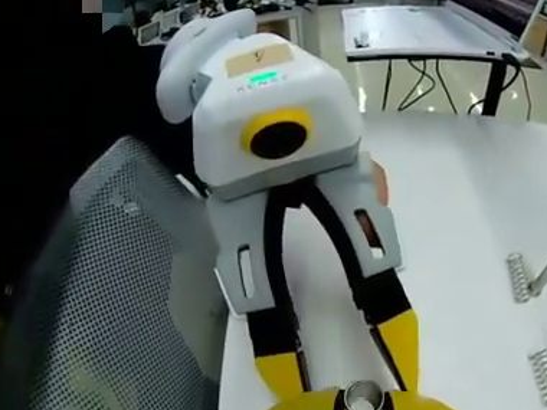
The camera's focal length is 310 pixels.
What is the distance between point (307, 17) and point (409, 291), measured point to point (mm)? Answer: About 2102 mm, straight-line.
What is the distance between point (436, 89) and point (284, 53), measured point to point (mm)? Answer: About 2778 mm, straight-line.
What is the distance between point (203, 285) and point (163, 177), measured point to point (mm)? Answer: About 111 mm, straight-line.
how far away is point (163, 177) from the camera in this shot
Report lengths in mm. Answer: I'd say 275 mm.
Which one is less deep in the scene, point (307, 17) or point (203, 285)? Answer: That would be point (203, 285).
